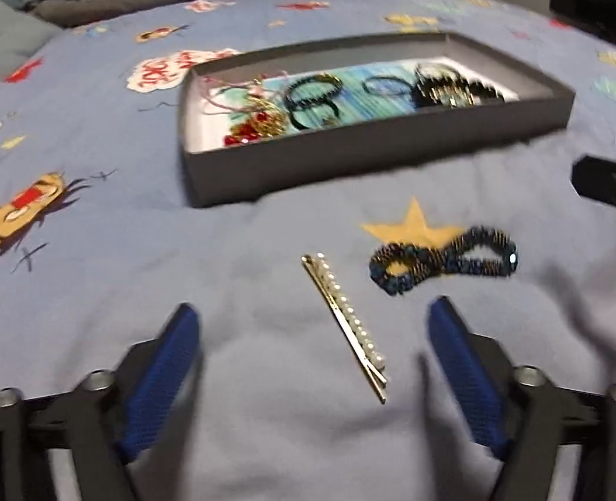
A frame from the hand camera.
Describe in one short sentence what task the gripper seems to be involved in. The gripper seems to be moving small accessories into or out of an open box.
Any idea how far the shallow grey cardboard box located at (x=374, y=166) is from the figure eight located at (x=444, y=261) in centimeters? 7.3 cm.
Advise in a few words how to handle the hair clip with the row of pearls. Grip gently across its narrow width.
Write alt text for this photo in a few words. Robot gripper over hair clip and beaded jewelry on a bed
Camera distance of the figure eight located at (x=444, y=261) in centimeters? 15.4 cm.
